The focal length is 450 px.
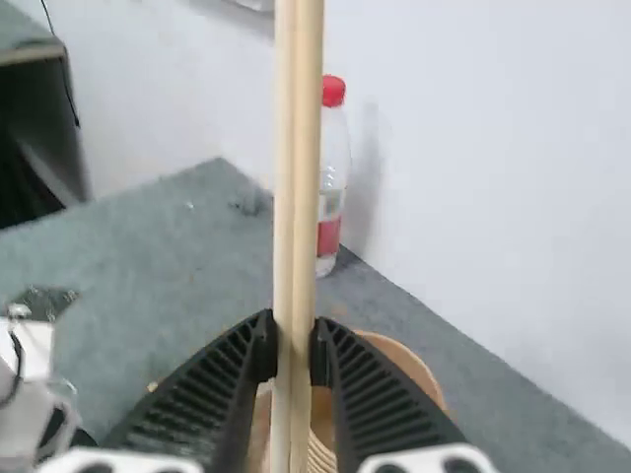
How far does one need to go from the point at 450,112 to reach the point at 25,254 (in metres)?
0.47

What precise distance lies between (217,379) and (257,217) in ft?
1.60

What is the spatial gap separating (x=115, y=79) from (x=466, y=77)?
66.9 cm

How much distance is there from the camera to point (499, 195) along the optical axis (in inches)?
15.46

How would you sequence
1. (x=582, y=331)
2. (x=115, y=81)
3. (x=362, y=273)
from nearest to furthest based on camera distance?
1. (x=582, y=331)
2. (x=362, y=273)
3. (x=115, y=81)

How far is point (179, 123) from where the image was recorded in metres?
0.72

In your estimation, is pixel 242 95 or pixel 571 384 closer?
pixel 571 384

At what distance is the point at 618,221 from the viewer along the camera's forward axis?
13.24 inches

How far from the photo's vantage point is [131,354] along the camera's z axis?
423 mm

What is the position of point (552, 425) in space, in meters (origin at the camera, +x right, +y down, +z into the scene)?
(0.213, 0.171, 0.398)

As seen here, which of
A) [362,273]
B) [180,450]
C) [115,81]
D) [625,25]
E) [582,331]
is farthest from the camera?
[115,81]

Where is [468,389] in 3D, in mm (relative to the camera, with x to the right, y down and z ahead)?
(145, 146, 418)

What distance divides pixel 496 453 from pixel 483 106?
0.947 ft

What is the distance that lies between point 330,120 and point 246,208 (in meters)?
0.22

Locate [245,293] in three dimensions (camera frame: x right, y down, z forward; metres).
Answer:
(-0.072, 0.066, 0.485)

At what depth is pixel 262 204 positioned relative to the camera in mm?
596

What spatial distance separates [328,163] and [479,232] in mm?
156

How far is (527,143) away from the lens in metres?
0.36

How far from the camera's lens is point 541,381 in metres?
0.44

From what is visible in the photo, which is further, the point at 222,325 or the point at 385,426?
the point at 222,325

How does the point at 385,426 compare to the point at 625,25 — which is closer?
the point at 385,426

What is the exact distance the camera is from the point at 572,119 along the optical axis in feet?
1.08

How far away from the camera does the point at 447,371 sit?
429 millimetres
